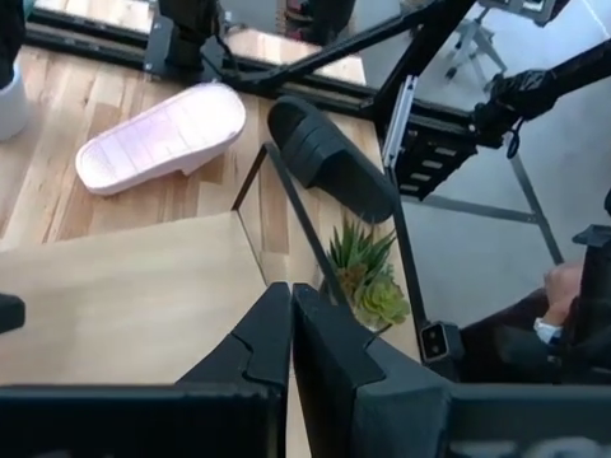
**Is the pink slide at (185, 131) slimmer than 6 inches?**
Yes.

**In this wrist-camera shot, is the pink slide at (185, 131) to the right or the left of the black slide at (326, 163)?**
left

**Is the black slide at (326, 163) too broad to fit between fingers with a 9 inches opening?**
No.

